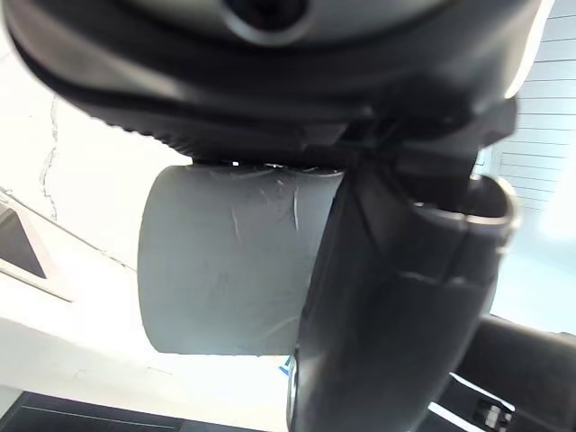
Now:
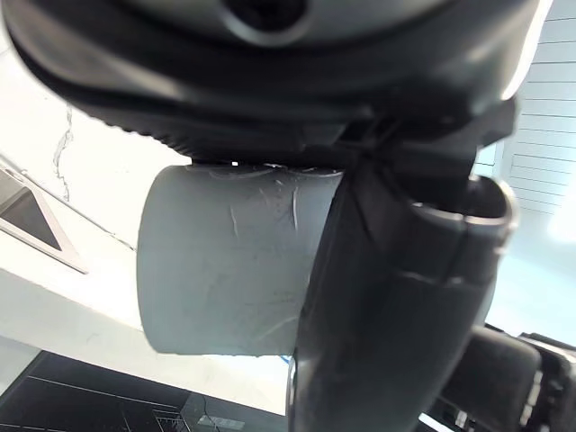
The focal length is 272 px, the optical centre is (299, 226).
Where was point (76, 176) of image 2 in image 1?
[64, 194]
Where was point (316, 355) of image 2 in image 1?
on the gripper
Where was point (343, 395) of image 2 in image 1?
on the gripper
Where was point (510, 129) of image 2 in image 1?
on the gripper
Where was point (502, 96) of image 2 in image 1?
on the gripper
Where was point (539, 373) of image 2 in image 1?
out of view
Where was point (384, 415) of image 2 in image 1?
on the gripper
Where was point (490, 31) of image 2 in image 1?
on the gripper
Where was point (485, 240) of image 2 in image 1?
on the gripper
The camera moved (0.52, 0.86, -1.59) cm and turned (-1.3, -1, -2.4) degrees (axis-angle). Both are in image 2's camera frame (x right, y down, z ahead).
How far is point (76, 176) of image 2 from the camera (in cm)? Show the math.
Match in image 1: (64, 194)
Lens distortion: small
With the camera's turn undone = (64, 194) rotated by (1.3, 1, 2.4) degrees = (73, 179)
Shift in x = 73 - 76 = -3 px, too small to triangulate
Depth: about 66.2 cm
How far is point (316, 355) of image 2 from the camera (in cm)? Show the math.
Match in image 1: it moves with the camera, so can't triangulate
Depth: about 7.0 cm
